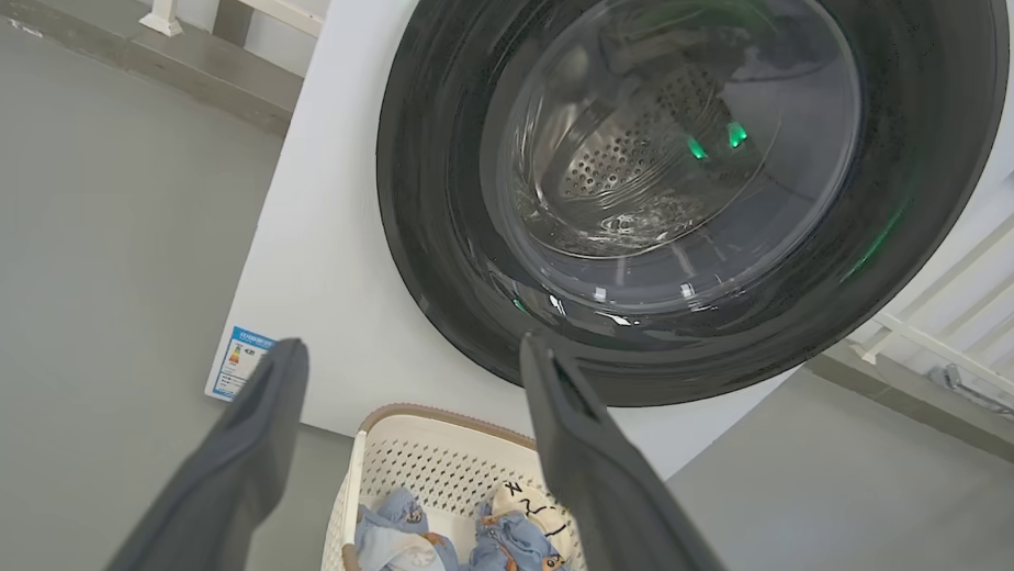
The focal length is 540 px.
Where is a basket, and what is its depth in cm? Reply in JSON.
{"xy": [434, 451], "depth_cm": 57.9}
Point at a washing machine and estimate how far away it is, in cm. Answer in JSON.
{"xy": [677, 86], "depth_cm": 43.2}
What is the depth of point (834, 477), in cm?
108.5
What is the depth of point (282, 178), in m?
0.44
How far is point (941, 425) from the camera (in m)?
1.50
